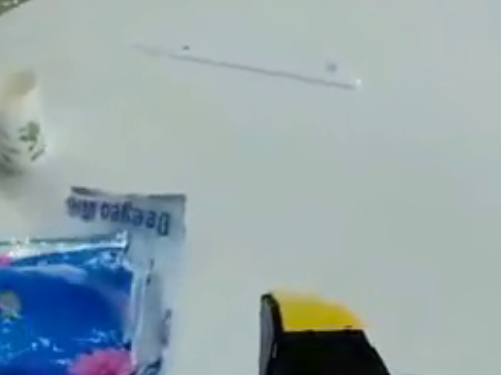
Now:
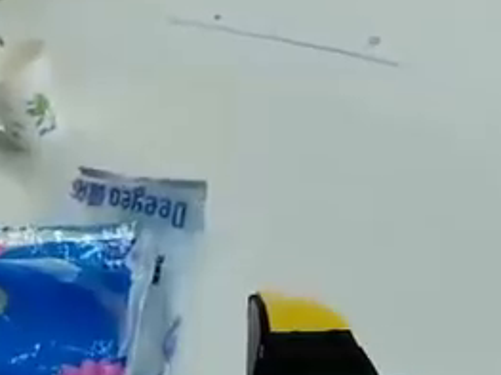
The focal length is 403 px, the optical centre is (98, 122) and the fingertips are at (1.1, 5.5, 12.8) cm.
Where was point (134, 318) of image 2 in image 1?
[136, 310]
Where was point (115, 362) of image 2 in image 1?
[121, 349]
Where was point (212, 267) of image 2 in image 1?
[194, 269]
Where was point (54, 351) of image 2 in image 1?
[65, 343]
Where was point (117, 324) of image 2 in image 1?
[120, 317]
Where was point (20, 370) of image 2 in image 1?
[36, 362]
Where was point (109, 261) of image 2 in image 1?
[111, 265]
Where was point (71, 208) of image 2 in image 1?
[66, 222]
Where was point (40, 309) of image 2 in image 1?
[51, 308]
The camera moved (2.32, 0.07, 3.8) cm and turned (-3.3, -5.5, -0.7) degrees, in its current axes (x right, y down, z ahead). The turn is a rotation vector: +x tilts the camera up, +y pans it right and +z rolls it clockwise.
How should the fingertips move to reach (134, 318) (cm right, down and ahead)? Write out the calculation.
In image 1: (136, 310)
Lens distortion: large, but it has little effect on this depth
Corrected for the turn = (136, 310) rotated by (3.3, 5.5, 0.7) degrees = (172, 285)
Disparity in x = 172 - 134 = 38 px
Pixels from centre = 172 - 98 = 74 px
Depth = (focal length * move right - pixels from centre * move ahead) / disparity = (403 * 2.32 - 74 * 3.8) / 38 = (934.96 - 281.2) / 38 = 653.76 / 38 = 17.2 cm
Right of the camera: about 1.7 cm
Down from the camera: about 9.2 cm
Offset = (right, down, depth) - fingertips = (1.7, 9.2, 17.2) - (1.1, 5.5, 12.8) = (0.6, 3.7, 4.4) cm
Between the fingers? no
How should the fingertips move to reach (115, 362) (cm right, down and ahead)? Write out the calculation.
In image 1: (121, 349)
Lens distortion: large, but it has little effect on this depth
Corrected for the turn = (121, 349) rotated by (3.3, 5.5, 0.7) degrees = (156, 322)
Disparity in x = 156 - 115 = 41 px
Pixels from centre = 156 - 98 = 58 px
Depth = (focal length * move right - pixels from centre * move ahead) / disparity = (403 * 2.32 - 58 * 3.8) / 41 = (934.96 - 220.4) / 41 = 714.56 / 41 = 17.4 cm
Right of the camera: about 0.9 cm
Down from the camera: about 12.0 cm
Offset = (right, down, depth) - fingertips = (0.9, 12.0, 17.4) - (1.1, 5.5, 12.8) = (-0.2, 6.5, 4.6) cm
Between the fingers? no
